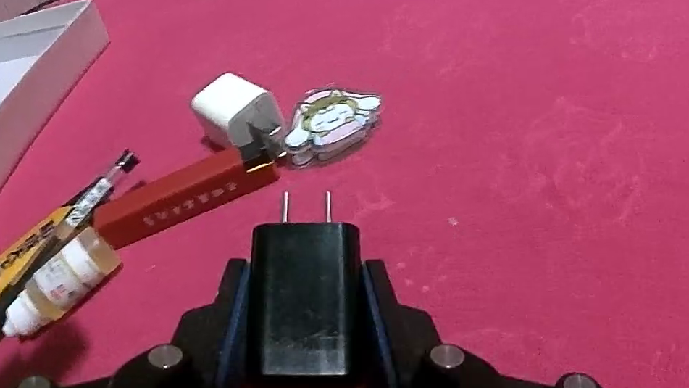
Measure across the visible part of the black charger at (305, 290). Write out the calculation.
True size ~ 2.8 cm
Edge pixels: (248, 290), (361, 291)
Size in the image = sqrt((361 - 248)**2 + (291 - 290)**2) = 113 px
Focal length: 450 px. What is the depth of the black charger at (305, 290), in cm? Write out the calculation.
Distance from the camera = focal length * true size / size in the image = 450 * 2.8 / 113 = 11.2 cm
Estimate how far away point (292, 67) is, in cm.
23.2
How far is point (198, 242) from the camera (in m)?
0.168
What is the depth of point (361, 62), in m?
0.221
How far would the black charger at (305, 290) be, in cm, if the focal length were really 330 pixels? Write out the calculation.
Distance from the camera = focal length * true size / size in the image = 330 * 2.8 / 113 = 8.2 cm
